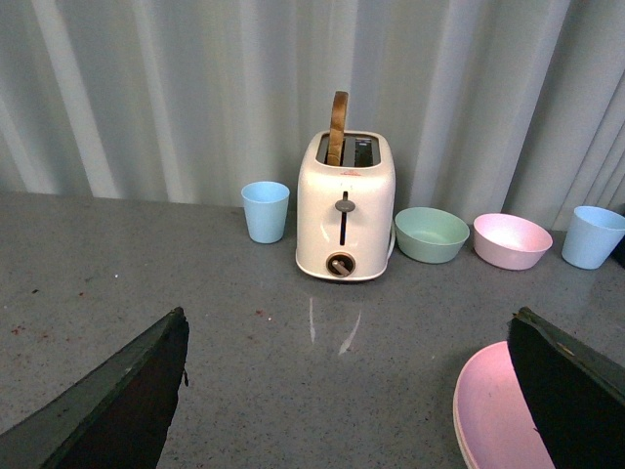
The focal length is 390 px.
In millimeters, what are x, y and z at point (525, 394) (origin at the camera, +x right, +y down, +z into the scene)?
(51, 37, 93)

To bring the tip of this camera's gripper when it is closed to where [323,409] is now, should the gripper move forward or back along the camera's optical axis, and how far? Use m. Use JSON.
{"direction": "forward", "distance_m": 0.289}

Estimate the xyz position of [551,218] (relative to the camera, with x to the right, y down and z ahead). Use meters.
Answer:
(0.447, -0.041, 0.723)

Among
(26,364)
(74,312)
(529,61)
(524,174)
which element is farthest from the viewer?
(524,174)

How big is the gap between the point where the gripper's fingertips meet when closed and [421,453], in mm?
320

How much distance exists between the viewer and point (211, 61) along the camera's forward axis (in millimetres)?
640

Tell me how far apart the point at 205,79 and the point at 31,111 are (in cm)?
33.7

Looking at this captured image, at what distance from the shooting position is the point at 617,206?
695mm

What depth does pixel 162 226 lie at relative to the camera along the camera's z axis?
69.9 cm

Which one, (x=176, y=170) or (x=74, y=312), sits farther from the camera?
(x=176, y=170)

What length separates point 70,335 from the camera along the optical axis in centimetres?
46.3

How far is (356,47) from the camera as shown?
60.6cm

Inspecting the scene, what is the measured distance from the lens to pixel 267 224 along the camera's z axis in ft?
2.056

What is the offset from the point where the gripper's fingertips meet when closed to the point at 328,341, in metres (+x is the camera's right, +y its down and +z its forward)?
(0.011, 0.101, 0.370)

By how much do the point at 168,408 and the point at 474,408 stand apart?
0.374m

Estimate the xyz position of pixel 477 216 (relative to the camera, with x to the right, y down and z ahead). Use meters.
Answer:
(0.309, -0.045, 0.730)

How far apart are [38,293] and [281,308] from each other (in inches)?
13.17

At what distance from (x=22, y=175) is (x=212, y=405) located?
672 millimetres

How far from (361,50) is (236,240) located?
369 millimetres

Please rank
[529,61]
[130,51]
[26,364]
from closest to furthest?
1. [26,364]
2. [529,61]
3. [130,51]

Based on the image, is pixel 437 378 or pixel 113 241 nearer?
pixel 437 378

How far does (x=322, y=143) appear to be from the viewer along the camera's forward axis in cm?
60.8

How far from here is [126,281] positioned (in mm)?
556

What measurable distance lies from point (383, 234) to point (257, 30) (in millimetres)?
357

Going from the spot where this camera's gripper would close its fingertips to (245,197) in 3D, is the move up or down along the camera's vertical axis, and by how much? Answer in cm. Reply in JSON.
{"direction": "up", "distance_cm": 8.8}

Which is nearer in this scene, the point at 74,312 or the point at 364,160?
the point at 74,312

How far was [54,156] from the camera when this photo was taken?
0.763 m
